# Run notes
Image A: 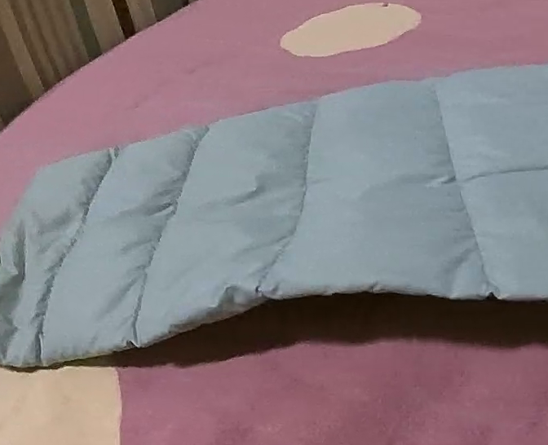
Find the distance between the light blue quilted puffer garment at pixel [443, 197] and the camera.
Maybe 15.3 cm.

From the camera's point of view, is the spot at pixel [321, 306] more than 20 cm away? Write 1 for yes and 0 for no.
0

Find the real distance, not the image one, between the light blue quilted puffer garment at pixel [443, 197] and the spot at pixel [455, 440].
About 7.8 cm.

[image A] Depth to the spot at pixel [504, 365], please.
It's about 11.7 cm away.

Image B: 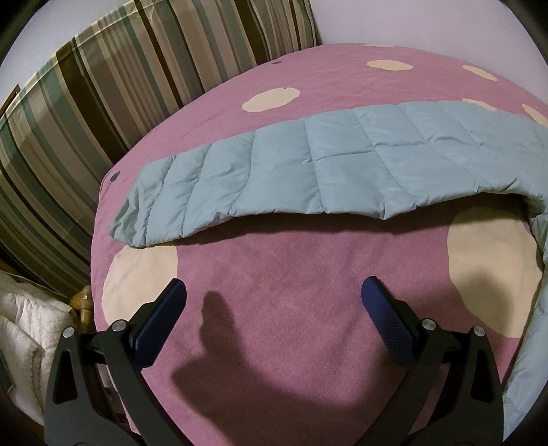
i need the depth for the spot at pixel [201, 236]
Estimated at 15.8 cm.

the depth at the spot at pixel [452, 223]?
Estimated at 10.4 cm.

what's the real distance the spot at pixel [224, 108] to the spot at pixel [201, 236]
Looks like 32.6 cm.

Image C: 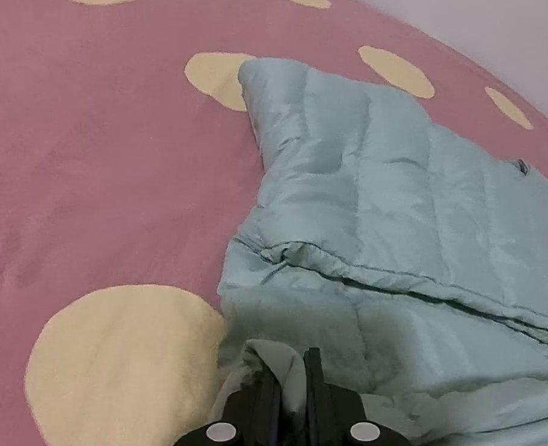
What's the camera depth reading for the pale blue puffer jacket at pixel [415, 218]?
Roughly 21.1 cm from the viewpoint.

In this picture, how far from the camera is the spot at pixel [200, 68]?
Looks like 30.5 cm.

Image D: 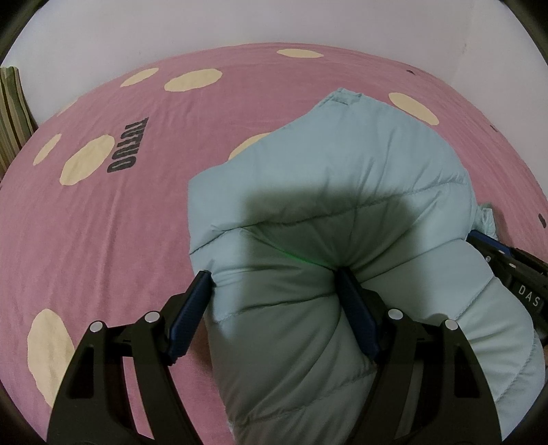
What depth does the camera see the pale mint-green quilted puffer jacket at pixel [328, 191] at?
9.4 cm.

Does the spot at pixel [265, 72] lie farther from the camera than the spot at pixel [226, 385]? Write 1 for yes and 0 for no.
1

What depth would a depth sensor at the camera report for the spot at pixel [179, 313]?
Looks like 7.3 cm.

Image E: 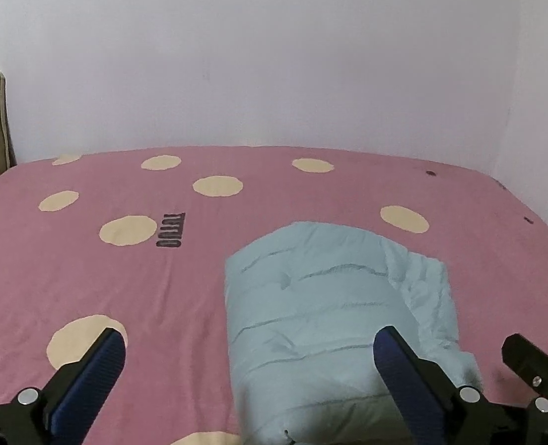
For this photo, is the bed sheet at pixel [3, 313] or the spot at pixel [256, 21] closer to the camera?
Going with the bed sheet at pixel [3, 313].

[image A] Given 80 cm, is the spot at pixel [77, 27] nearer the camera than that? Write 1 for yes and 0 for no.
1

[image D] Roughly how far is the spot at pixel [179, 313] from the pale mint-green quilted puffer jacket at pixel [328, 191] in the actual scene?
Looks like 8.5 cm.

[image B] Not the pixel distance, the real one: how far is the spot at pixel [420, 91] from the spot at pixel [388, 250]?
It's about 29.9 cm.

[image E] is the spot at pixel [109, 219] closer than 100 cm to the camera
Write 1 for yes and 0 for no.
1

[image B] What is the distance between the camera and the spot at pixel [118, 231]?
About 17.5 cm.

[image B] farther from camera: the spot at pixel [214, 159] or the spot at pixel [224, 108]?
That would be the spot at pixel [224, 108].

